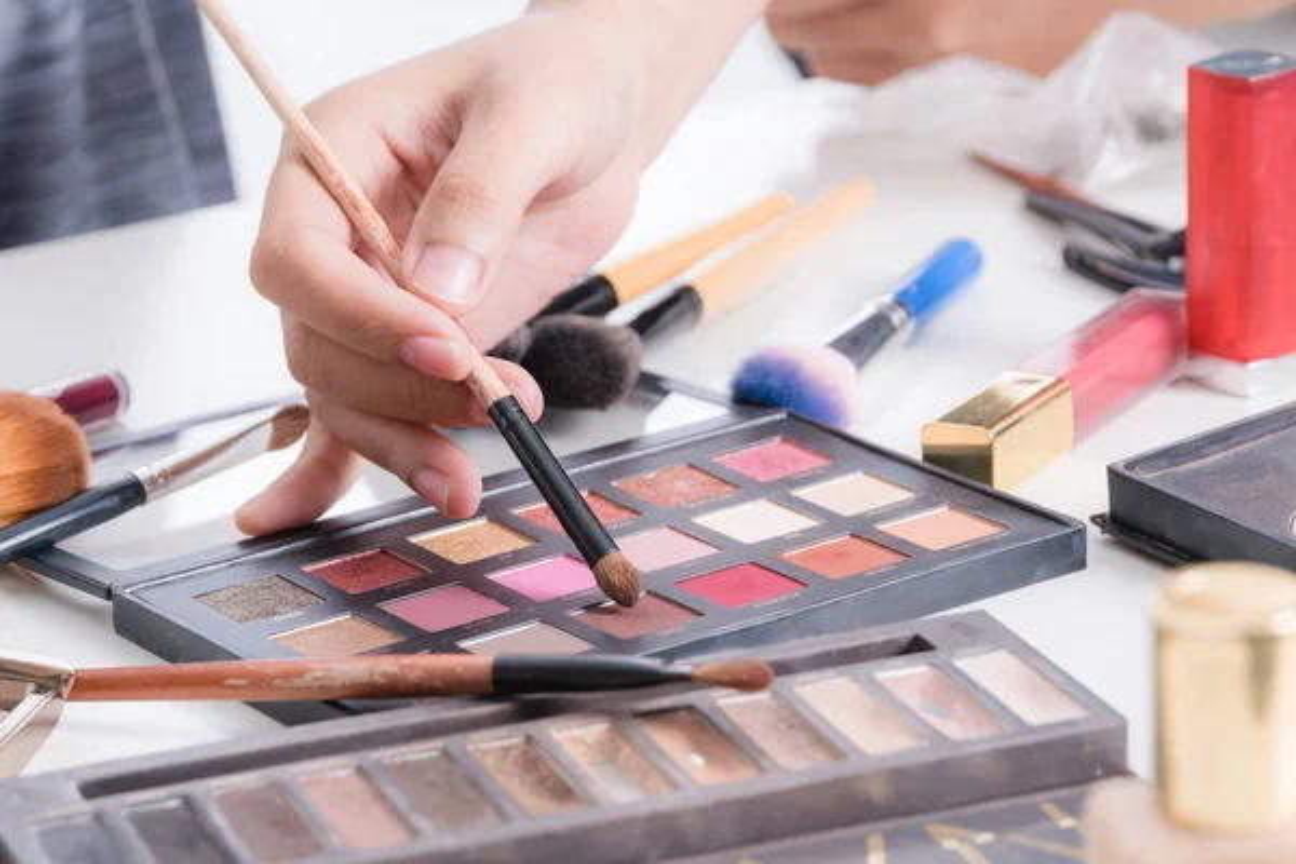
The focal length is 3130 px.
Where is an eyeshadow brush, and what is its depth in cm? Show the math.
Location: (396, 675)
Opposite edges: (1, 675), (772, 675)
Apparent size = 772 - 1 = 771 px
Actual size: about 14.4 cm
Distance from the camera = focal length * actual size / apparent size = 3130 * 14.4 / 771 = 58.5 cm
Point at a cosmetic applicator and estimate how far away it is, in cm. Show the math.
Location: (705, 297)
Opposite edges: (541, 387), (869, 193)
Apparent size = sqrt((869 - 541)^2 + (387 - 193)^2) = 381 px
Actual size: about 9.2 cm
Distance from the camera = focal length * actual size / apparent size = 3130 * 9.2 / 381 = 75.6 cm
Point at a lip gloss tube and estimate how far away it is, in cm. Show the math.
Location: (1061, 392)
Opposite edges: (942, 467), (1182, 316)
Apparent size = sqrt((1182 - 942)^2 + (467 - 316)^2) = 284 px
Actual size: about 6.5 cm
Distance from the camera = focal length * actual size / apparent size = 3130 * 6.5 / 284 = 71.6 cm
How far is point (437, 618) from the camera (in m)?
0.648
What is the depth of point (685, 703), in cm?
58.0
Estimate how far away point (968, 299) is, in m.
0.826
